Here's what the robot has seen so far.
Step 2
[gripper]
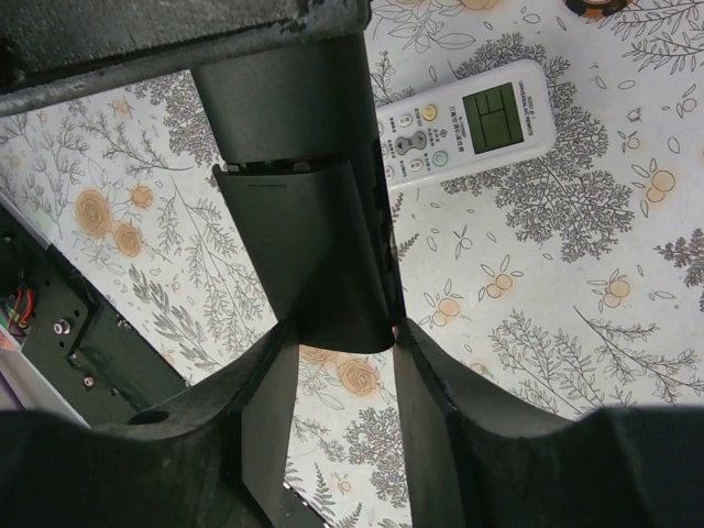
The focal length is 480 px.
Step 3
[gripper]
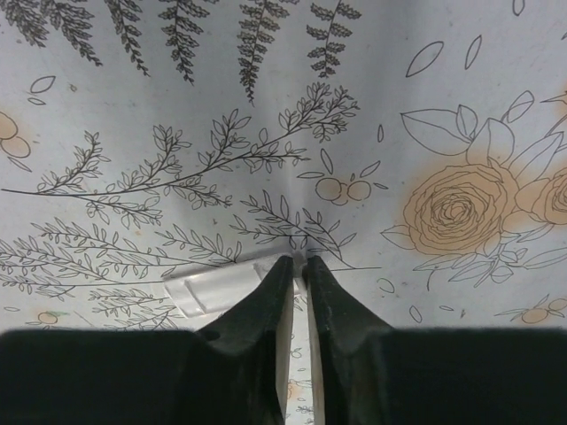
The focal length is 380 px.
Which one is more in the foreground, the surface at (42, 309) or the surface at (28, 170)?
the surface at (28, 170)
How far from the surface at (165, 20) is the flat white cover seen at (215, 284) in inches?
3.9 inches
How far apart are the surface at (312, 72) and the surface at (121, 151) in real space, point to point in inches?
2.6 inches
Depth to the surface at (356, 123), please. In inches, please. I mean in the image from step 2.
4.3 inches
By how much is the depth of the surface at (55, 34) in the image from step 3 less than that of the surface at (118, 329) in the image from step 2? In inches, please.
11.7 inches
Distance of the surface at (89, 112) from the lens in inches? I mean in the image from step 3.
4.7 inches
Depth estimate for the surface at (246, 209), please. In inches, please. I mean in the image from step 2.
4.8 inches
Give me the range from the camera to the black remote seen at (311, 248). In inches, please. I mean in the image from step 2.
4.9 inches
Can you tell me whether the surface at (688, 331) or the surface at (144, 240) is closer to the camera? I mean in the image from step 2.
the surface at (688, 331)
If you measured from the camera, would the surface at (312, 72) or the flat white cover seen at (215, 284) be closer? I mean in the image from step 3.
the surface at (312, 72)
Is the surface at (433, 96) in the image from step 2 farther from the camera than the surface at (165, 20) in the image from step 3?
yes
